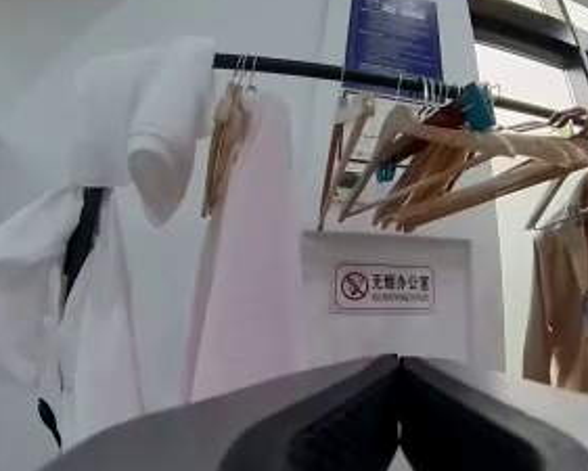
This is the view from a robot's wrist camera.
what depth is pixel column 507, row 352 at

about 71.1cm

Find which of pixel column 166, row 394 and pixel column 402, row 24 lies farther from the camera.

pixel column 402, row 24

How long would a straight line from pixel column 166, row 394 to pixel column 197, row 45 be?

about 68.5cm

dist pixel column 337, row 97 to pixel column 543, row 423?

about 83.9cm

